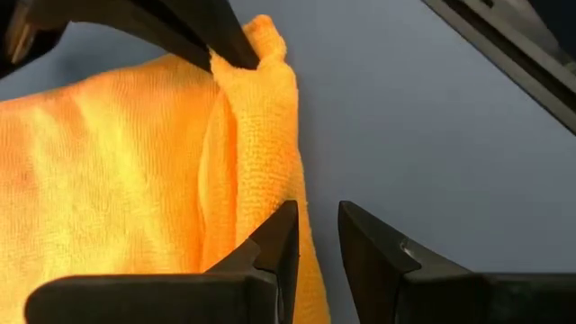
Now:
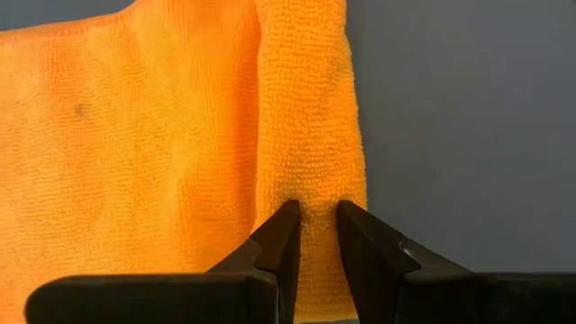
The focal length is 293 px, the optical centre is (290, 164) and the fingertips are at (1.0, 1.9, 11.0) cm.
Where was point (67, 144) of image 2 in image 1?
[12, 209]
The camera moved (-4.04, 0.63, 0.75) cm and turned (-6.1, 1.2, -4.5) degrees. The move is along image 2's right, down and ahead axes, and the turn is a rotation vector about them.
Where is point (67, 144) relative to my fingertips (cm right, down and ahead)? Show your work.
Match in image 1: (12, 209)
Lens distortion: small
With the camera's turn undone = (12, 209) rotated by (6.1, -1.2, 4.5) degrees = (1, 156)
Parallax in x = 1 - 67 = -66 px
Pixels from centre = 1 - 290 = -289 px
Depth = (focal length × move right - pixels from centre × move ahead) / parallax = (293 × (-4.04) - (-289) × 0.75) / (-66) = (-1183.72 - (-216.75)) / (-66) = -966.97 / (-66) = 14.7 cm
Right of the camera ≈ -11.4 cm
Down from the camera ≈ -1.0 cm
Offset = (right, down, depth) - fingertips = (-11.4, -1.0, 14.7) - (1.0, 1.9, 11.0) = (-12.4, -2.9, 3.7) cm
Between the fingers? no
